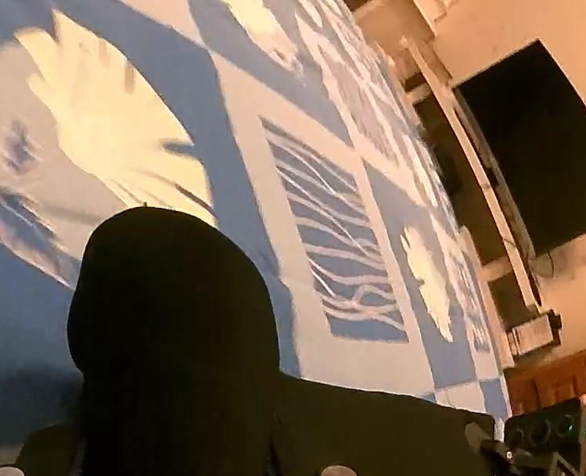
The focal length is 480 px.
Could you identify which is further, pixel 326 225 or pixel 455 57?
pixel 455 57

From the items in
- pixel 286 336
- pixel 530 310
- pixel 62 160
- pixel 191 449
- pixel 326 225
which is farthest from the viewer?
pixel 530 310

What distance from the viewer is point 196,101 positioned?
0.919 ft

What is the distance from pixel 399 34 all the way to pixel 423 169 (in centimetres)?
160.9

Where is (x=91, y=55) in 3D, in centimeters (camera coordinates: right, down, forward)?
(-9.6, -9.3, 21.3)

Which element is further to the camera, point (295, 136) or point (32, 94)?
point (295, 136)

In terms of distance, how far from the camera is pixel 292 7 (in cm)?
67.9

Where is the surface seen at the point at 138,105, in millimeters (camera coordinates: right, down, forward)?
(-75, -68, 225)

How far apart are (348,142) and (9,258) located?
0.43m

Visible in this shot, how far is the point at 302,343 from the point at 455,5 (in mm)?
2678

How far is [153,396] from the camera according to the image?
3.15 inches

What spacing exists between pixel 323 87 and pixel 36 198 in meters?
0.46

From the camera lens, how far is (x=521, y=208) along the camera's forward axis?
6.011 feet

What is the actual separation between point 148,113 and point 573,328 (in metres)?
2.09

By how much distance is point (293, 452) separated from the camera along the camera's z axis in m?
0.09

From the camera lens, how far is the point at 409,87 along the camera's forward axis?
2.17 metres

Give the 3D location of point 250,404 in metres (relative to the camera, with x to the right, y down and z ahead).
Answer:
(-0.007, 0.031, 0.086)

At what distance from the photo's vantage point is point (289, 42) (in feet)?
1.78

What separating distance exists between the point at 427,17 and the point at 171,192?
2501mm

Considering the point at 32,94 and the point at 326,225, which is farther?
the point at 326,225

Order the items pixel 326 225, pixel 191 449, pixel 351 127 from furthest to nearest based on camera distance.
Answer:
1. pixel 351 127
2. pixel 326 225
3. pixel 191 449

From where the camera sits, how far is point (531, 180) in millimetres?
1835

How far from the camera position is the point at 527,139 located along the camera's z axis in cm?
189.0
